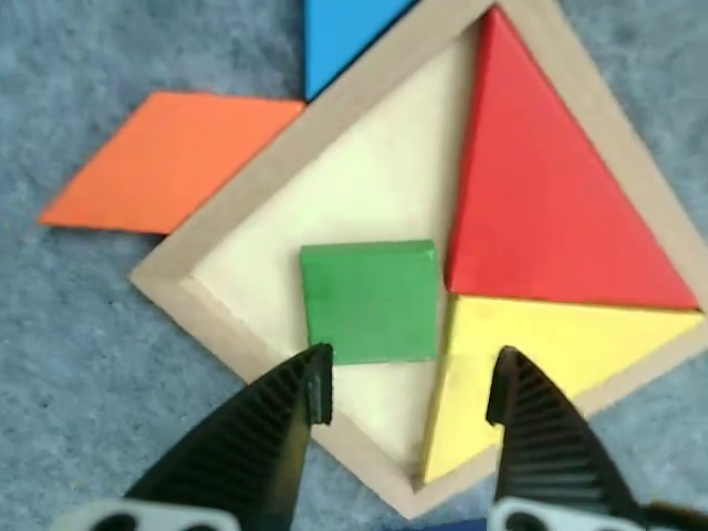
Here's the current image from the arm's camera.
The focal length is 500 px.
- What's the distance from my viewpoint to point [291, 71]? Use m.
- Depth: 0.120 m.
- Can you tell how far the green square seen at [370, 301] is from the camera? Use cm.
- About 13.4 cm.
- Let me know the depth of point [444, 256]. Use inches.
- I'd say 5.4 in.
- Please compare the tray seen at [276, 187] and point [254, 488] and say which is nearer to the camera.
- Point [254, 488].
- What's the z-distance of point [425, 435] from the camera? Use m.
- Approximately 0.156 m.
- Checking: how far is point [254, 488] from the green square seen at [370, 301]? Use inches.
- Close to 2.5 in.
